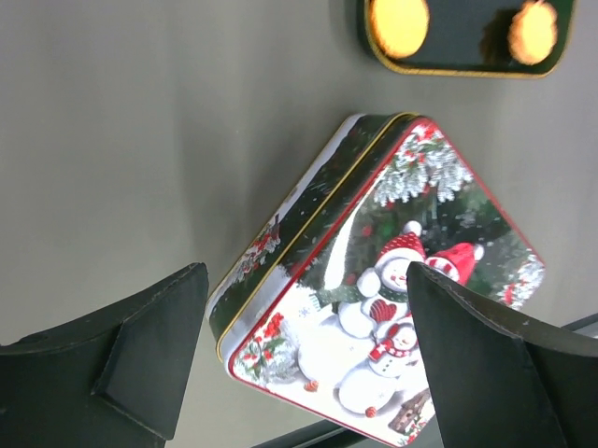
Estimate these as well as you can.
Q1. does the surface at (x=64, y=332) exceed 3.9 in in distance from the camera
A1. no

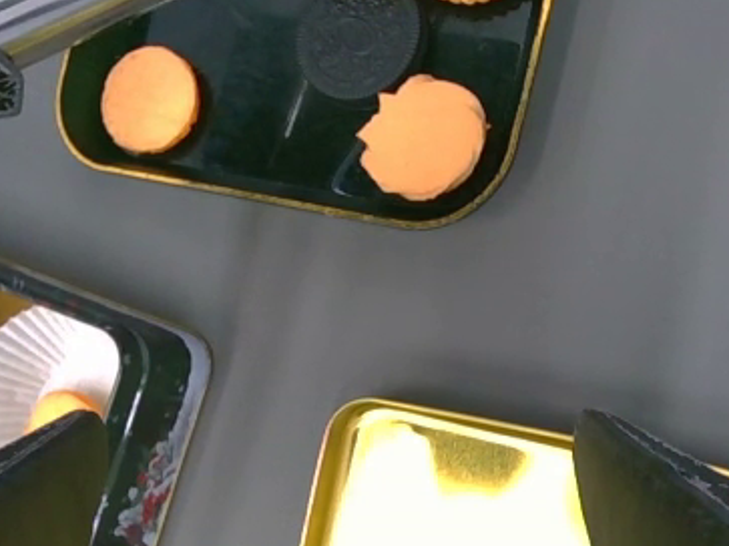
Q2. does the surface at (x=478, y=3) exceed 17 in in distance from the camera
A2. no

